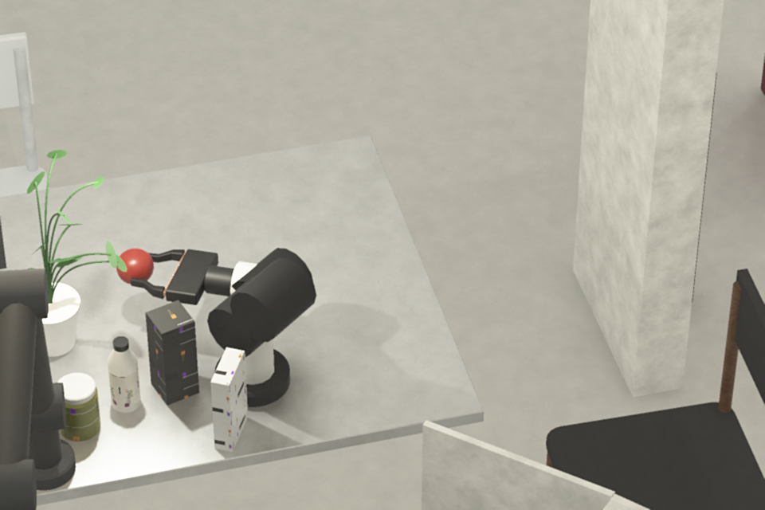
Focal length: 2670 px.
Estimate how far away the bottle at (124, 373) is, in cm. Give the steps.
Real size ≈ 5.5 cm
Opposite edges: (108, 375), (138, 373)
Size in pixels = √((138 - 108)² + (375 - 373)²) = 30 px
Depth = focal length · real size / size in pixels = 2670 · 5.5 / 30 = 489.5 cm
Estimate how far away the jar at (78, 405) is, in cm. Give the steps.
Real size ≈ 12.9 cm
Opposite edges: (78, 373), (80, 440)
Size in pixels = √((80 - 78)² + (440 - 373)²) = 67 px
Depth = focal length · real size / size in pixels = 2670 · 12.9 / 67 = 514.1 cm
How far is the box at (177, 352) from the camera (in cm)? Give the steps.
Real size ≈ 9.1 cm
Opposite edges: (149, 354), (196, 351)
Size in pixels = √((196 - 149)² + (354 - 351)²) = 47 px
Depth = focal length · real size / size in pixels = 2670 · 9.1 / 47 = 517.0 cm
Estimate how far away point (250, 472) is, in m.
6.26
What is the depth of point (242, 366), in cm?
495.1
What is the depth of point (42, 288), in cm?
449.9
